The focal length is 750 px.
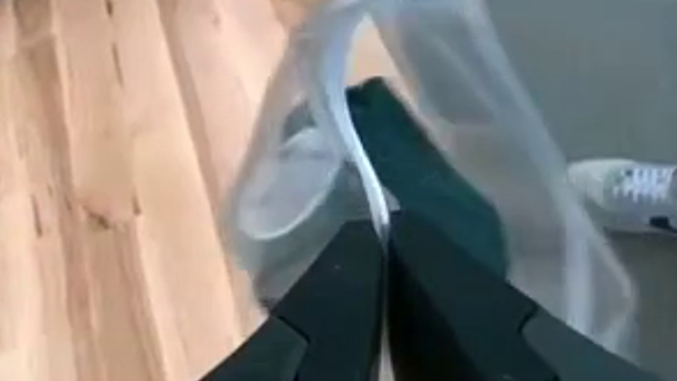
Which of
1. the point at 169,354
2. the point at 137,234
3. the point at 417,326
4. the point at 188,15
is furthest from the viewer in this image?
the point at 188,15

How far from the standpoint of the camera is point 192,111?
0.518 meters

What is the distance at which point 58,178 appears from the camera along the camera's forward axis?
1.715ft

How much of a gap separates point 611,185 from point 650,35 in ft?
1.416

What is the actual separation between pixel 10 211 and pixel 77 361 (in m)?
0.138

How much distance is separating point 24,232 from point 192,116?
13.9 centimetres

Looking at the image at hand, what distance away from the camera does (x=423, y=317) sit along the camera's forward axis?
84 mm

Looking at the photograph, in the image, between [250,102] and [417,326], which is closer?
[417,326]

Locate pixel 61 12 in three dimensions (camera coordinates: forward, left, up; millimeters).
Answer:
(619, 237, 152)

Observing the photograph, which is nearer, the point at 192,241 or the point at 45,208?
the point at 192,241

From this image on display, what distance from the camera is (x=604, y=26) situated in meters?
1.493

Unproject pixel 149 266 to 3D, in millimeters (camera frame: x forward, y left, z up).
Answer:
(465, 118, -46)

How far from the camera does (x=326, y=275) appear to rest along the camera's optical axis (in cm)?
8.5

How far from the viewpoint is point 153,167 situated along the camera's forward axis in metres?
0.503

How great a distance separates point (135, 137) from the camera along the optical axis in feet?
1.715

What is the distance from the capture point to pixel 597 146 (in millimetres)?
1360

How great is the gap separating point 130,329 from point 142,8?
0.901 ft

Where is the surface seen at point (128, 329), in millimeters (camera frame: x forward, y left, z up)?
(446, 125, -81)

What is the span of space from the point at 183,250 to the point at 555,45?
121.5 cm

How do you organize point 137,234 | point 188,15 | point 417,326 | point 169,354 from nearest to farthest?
point 417,326 → point 169,354 → point 137,234 → point 188,15

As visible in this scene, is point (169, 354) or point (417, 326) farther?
point (169, 354)

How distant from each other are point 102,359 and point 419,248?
38.8 cm

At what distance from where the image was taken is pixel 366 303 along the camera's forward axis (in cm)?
7.9
